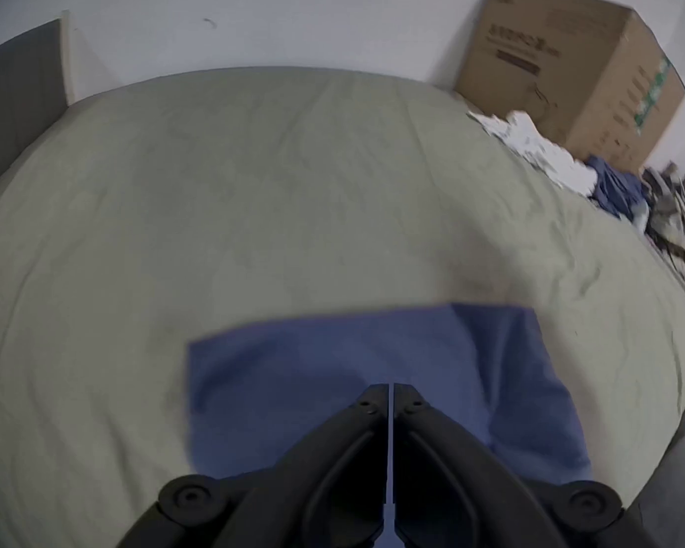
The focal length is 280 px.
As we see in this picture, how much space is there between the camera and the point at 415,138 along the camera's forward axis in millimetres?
453

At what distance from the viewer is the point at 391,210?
0.306 m

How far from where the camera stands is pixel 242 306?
0.211m

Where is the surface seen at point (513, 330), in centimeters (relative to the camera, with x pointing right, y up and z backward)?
(14.8, -5.2, -21.2)

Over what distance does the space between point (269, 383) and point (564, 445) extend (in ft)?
0.740

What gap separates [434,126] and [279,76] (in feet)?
1.522

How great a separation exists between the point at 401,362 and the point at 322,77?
0.800m

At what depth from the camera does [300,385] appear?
17.8cm

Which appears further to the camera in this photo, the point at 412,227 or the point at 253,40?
the point at 253,40

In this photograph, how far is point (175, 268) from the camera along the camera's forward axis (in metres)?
0.224

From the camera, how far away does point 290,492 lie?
0.051m

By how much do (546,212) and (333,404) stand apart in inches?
16.86

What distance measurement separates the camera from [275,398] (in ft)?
0.556

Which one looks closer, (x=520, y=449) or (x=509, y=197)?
(x=520, y=449)

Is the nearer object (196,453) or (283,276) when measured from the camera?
(196,453)

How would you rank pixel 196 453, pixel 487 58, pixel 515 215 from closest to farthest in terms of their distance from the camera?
pixel 196 453
pixel 515 215
pixel 487 58

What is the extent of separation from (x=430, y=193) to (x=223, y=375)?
306 mm

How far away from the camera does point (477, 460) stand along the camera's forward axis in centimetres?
5.5

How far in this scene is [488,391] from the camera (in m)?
0.184

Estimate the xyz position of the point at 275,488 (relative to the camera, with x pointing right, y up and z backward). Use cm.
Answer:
(-1.8, -4.9, -5.3)

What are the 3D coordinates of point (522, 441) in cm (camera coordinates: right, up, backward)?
(12.8, -12.9, -15.6)

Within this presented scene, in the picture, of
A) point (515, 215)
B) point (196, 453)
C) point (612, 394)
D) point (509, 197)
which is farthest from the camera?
point (509, 197)

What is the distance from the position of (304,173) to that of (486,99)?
81.0 cm
